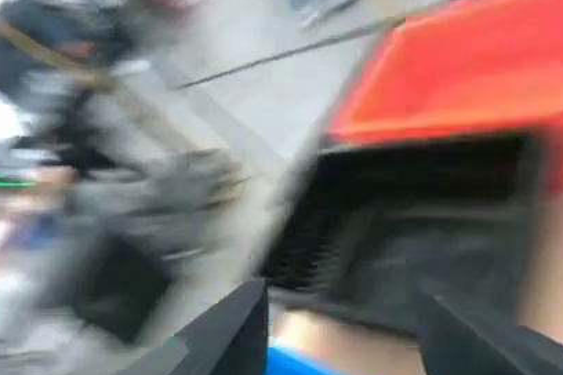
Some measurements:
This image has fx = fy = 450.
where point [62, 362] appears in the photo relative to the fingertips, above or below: below
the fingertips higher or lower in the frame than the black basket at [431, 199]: lower
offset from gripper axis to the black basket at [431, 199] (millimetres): right by 73 / down by 26
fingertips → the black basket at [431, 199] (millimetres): 193
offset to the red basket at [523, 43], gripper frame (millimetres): right by 144 / up by 69 / forward by 234
